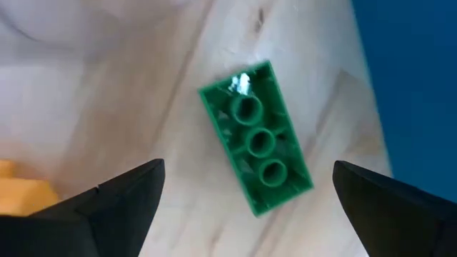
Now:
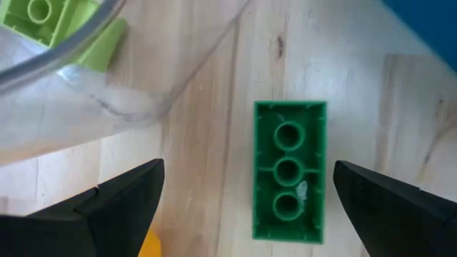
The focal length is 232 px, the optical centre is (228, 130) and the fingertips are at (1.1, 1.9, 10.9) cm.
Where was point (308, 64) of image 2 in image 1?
[278, 50]
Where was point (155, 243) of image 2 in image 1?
[50, 195]
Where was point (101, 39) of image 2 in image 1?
out of view
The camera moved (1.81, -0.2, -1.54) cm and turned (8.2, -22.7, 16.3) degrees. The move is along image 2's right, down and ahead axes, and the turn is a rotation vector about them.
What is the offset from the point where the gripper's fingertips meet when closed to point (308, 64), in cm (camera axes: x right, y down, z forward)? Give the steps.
Match in image 1: (278, 50)
Lens distortion: small
With the camera's turn undone = (278, 50) rotated by (-8.2, 22.7, -16.3) degrees = (358, 50)
Shift in x = 358 − 308 = 50 px
Pixels from centre = 358 − 228 = 130 px
Depth = (focal length × move right − pixels from centre × move ahead) / shift = (232 × 1.81 − 130 × (-1.54)) / 50 = (419.92 − (-200.2)) / 50 = 620.12 / 50 = 12.4 cm
Right of the camera = (x − centre x) × depth / focal length = (308 − 228) × 12.4 / 232 = 4.3 cm
Down from the camera = (y − centre y) × depth / focal length = (64 − 130) × 12.4 / 232 = -3.5 cm
Offset = (right, down, depth) − fingertips = (4.3, -3.5, 12.4) − (1.1, 1.9, 10.9) = (3.2, -5.4, 1.5) cm
If I closed now, would that point be between the fingertips? no
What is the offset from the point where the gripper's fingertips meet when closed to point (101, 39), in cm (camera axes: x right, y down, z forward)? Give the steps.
Match in image 1: out of view, so can't triangulate
Depth ≈ 12.0 cm
Right of the camera = (x − centre x) × depth / focal length = (101 − 228) × 12.0 / 232 = -6.6 cm
Down from the camera = (y − centre y) × depth / focal length = (39 − 130) × 12.0 / 232 = -4.7 cm
Offset = (right, down, depth) − fingertips = (-6.6, -4.7, 12.0) − (1.1, 1.9, 10.9) = (-7.7, -6.6, 1.1) cm
If I closed now, would that point be between the fingertips? no
